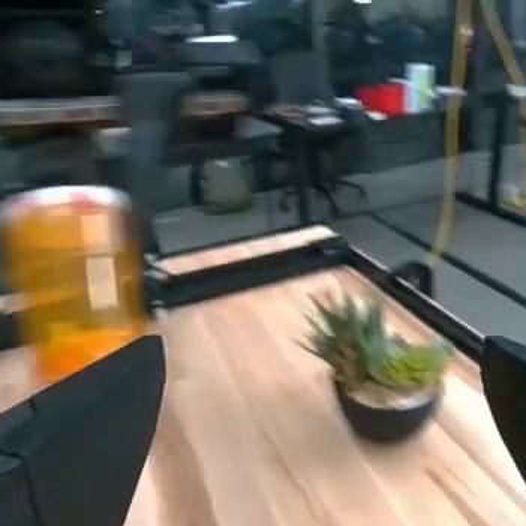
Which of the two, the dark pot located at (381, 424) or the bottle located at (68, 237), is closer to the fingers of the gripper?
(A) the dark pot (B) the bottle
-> B
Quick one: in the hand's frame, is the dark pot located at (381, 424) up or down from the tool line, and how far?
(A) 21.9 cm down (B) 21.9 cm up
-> A
